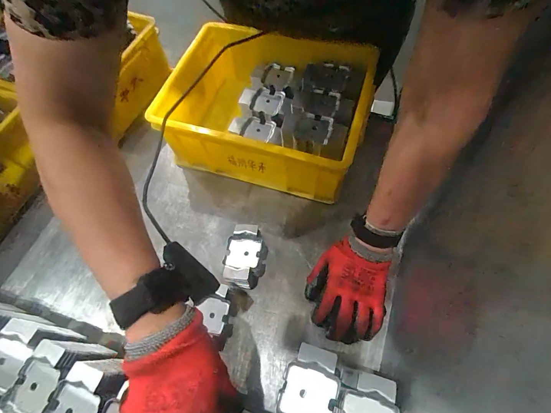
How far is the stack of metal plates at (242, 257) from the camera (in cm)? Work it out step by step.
Edge pixels: (245, 224), (245, 289)
True size ≈ 10.3 cm
Apparent size = 289 − 224 = 65 px
Focal length ≈ 300 px
Depth = focal length × true size / apparent size = 300 × 10.3 / 65 = 47.5 cm
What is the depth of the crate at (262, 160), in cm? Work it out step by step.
Edge pixels: (161, 87), (363, 139)
True size ≈ 38.6 cm
Apparent size = √((363 − 161)² + (139 − 87)²) = 209 px
Depth = focal length × true size / apparent size = 300 × 38.6 / 209 = 55.4 cm
